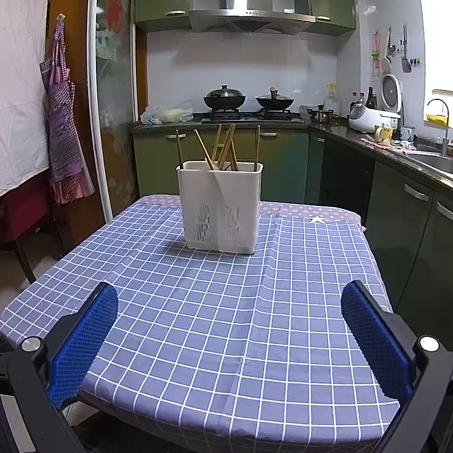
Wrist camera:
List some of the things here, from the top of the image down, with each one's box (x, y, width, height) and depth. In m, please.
1. white rice cooker: [348, 74, 54, 60], 1.496 m
2. black wok with lid: [204, 85, 41, 25], 1.938 m
3. black wok with lid: [256, 87, 38, 24], 1.956 m
4. white plastic container: [177, 161, 86, 93], 0.480 m

